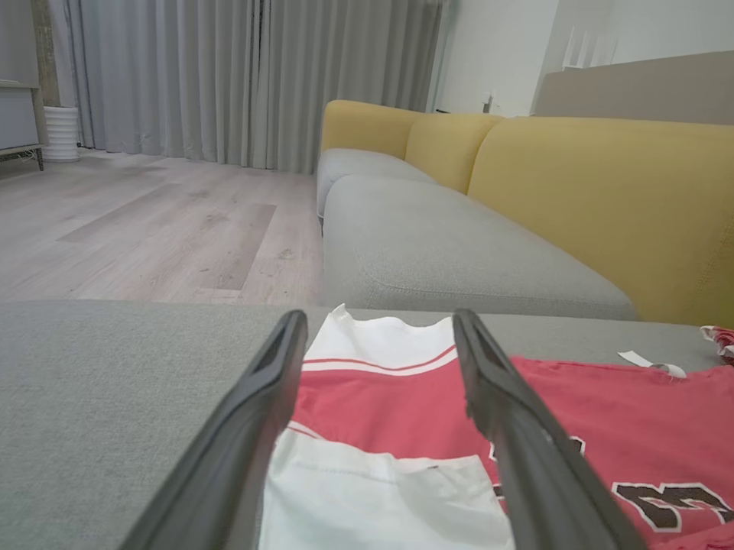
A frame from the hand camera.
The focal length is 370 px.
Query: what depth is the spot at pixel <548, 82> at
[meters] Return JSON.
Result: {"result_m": 1.69}
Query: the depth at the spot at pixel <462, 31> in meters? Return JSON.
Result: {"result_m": 2.78}
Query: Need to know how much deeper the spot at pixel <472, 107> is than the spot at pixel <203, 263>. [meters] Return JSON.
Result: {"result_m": 1.09}
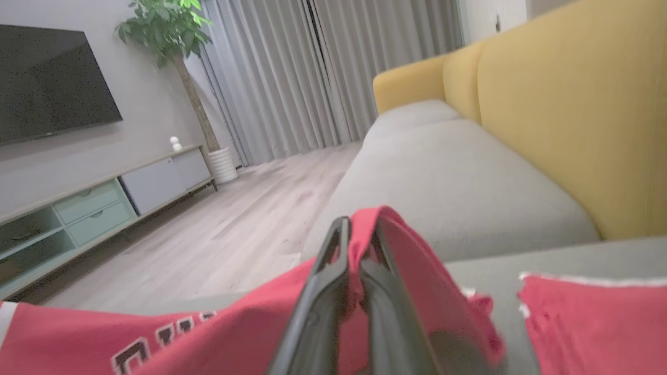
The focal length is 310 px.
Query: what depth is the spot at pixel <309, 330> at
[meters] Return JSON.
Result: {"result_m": 0.07}
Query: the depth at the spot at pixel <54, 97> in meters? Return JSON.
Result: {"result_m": 2.14}
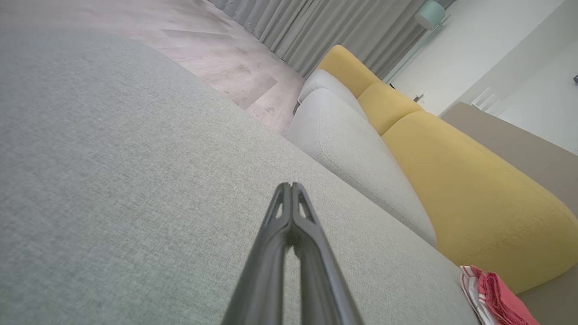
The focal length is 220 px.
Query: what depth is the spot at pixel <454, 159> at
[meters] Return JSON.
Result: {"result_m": 0.95}
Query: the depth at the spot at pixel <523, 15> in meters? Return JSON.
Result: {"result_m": 1.53}
